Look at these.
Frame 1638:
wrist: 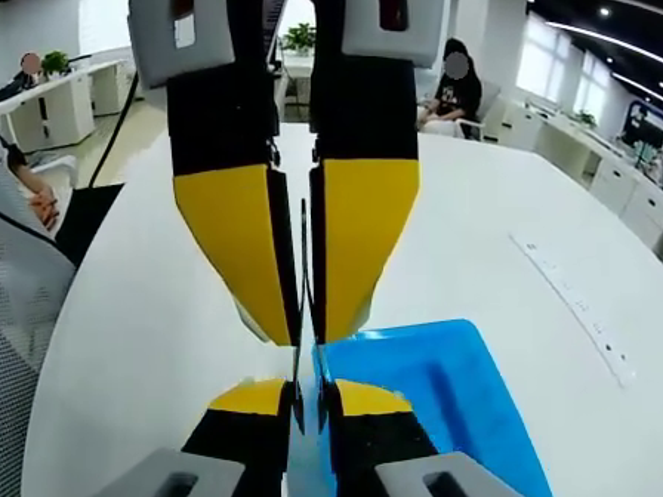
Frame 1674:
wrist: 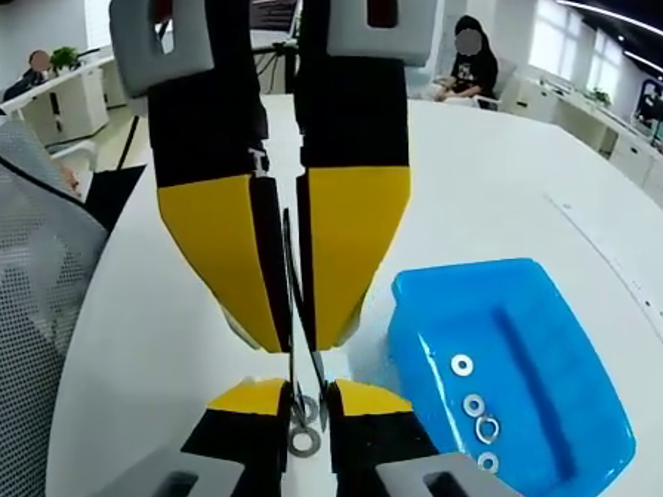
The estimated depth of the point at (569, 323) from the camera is 15.9cm.
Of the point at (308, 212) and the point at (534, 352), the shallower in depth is the point at (308, 212).
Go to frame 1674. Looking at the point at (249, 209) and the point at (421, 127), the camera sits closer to the point at (249, 209).
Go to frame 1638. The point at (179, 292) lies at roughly 26.4cm from the camera.
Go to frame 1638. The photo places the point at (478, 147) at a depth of 78.8cm.
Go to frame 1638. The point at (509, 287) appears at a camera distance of 33.2cm.
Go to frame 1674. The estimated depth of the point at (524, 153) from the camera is 52.9cm.
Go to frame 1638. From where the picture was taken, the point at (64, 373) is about 16.8cm away.
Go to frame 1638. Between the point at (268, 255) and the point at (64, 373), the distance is 24.5cm.
